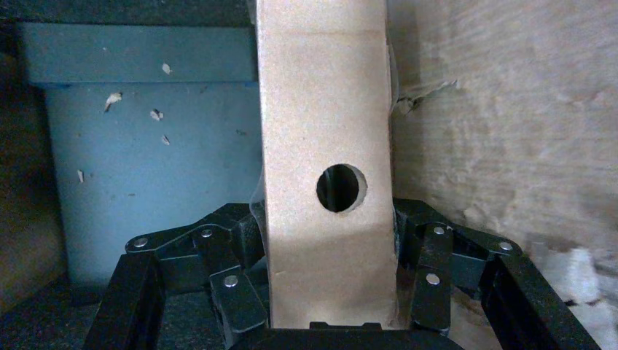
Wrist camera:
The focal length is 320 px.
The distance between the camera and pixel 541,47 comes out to 97 millimeters.
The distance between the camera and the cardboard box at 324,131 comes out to 122 millimeters.
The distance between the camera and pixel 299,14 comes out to 120 millimeters.
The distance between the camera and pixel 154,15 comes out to 206 millimeters.
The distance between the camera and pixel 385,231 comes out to 127 millimeters.
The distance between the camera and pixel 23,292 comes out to 258 millimeters.
